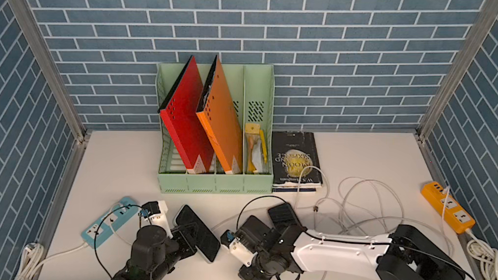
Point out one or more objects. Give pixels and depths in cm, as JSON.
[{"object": "yellow small booklet", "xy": [257, 144], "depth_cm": 114.1}, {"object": "orange folder", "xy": [216, 112], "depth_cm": 96.1}, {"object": "red folder", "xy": [178, 110], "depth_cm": 88.5}, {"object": "green plastic file organizer", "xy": [250, 88], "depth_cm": 109.0}]
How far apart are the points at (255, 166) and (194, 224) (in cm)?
31.5
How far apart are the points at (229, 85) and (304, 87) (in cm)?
23.8
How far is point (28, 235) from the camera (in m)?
0.978
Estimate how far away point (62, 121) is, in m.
1.182
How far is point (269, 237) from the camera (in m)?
0.732
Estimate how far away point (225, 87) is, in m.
1.082
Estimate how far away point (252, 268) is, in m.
0.807
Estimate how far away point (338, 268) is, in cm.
58.8
